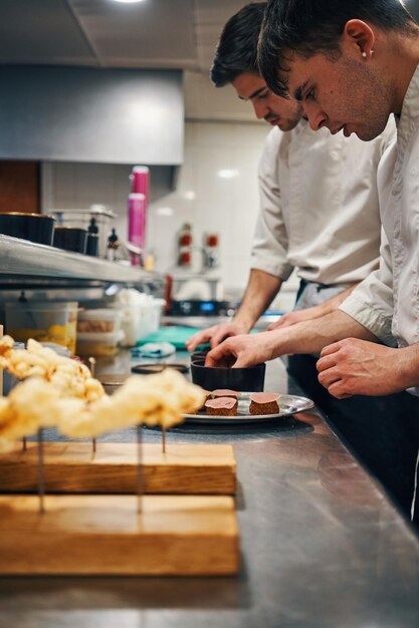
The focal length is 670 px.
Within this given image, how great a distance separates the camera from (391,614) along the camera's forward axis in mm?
508

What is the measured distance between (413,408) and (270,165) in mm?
1013

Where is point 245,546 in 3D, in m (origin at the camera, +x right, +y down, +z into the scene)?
(0.03, 0.22, 0.64)

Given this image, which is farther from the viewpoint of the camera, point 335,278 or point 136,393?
point 335,278

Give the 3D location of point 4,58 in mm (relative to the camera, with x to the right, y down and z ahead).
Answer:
(-1430, -1784, 4688)

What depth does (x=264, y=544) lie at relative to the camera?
643 millimetres

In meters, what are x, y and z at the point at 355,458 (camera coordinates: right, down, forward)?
(0.21, 0.21, 0.96)

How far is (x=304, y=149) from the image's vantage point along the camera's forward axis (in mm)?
2170

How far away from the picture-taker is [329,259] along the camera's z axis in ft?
6.66

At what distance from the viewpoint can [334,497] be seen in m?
0.79

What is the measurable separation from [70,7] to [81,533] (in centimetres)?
387

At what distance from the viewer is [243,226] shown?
6.60 m

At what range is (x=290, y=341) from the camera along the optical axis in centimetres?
156

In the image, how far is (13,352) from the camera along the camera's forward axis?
0.82 m

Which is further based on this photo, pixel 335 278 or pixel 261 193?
pixel 261 193

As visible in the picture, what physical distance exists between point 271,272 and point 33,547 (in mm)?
1904

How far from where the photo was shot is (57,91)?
15.7 feet

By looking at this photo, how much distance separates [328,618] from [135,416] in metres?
0.22

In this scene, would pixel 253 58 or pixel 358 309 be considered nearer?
pixel 358 309

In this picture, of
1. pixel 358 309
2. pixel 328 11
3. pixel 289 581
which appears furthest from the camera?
pixel 358 309

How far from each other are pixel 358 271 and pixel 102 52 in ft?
10.8

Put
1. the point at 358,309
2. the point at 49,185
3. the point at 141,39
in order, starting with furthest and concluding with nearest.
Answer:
the point at 49,185
the point at 141,39
the point at 358,309

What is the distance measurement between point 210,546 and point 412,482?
1.45 meters
